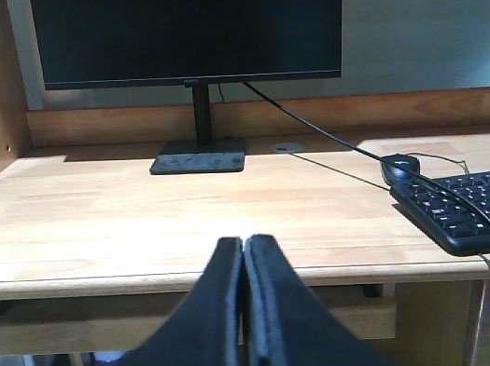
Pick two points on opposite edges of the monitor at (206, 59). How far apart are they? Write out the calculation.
Actual size: about 52.8 cm
Opposite edges: (40, 59), (341, 59)
Size in the image = 341 - 40 = 301 px
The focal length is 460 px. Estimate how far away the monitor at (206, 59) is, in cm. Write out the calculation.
Distance = focal length * actual size / size in the image = 460 * 52.8 / 301 = 80.7 cm
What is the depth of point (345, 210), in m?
0.671
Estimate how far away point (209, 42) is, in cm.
81.2
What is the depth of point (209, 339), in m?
0.071
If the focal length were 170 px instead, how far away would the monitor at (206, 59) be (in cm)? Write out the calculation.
Distance = focal length * actual size / size in the image = 170 * 52.8 / 301 = 29.8 cm
